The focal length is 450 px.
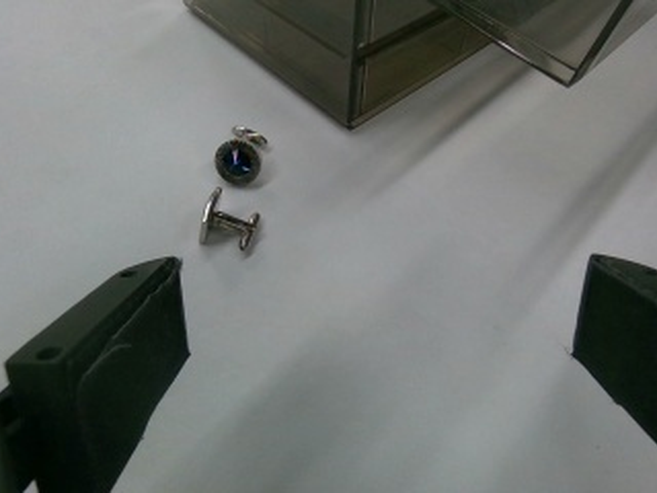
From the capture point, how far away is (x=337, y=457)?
0.430ft

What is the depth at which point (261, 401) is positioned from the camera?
0.455 feet

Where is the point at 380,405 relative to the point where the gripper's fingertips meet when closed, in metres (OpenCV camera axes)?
(0.005, 0.042, 0.026)

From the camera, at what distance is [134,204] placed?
0.176 m

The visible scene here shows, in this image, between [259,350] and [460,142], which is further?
[460,142]

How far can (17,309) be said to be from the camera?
0.497 feet

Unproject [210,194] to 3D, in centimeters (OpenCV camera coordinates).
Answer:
(-4.7, -2.1, 18.0)

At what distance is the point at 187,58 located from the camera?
22.4cm

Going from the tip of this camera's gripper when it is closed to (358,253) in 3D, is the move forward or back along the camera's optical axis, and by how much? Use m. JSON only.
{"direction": "forward", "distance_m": 0.054}

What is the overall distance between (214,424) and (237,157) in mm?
97

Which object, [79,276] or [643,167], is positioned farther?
[643,167]

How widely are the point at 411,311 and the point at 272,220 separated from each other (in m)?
0.063

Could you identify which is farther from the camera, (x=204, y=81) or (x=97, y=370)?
(x=204, y=81)

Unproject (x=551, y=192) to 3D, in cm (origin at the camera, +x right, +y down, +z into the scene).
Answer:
(9.5, -2.3, 18.7)

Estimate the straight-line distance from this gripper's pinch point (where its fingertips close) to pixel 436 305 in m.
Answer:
0.053

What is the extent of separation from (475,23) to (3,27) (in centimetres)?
23.9

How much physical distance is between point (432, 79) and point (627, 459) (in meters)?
0.177

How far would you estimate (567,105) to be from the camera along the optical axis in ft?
0.707

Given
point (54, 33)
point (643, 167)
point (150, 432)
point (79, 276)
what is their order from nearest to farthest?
1. point (150, 432)
2. point (79, 276)
3. point (643, 167)
4. point (54, 33)

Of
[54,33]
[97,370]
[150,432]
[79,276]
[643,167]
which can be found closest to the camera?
[97,370]

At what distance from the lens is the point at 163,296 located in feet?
0.274

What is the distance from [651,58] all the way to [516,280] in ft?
0.572

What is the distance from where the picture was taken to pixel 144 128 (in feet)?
0.649

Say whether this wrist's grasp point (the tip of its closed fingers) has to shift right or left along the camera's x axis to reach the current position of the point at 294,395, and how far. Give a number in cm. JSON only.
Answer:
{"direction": "left", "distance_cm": 2.2}

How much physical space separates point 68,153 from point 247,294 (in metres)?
0.103

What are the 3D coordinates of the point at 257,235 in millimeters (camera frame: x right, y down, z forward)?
(-27, -4, 171)

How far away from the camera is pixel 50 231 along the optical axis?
16.8 cm
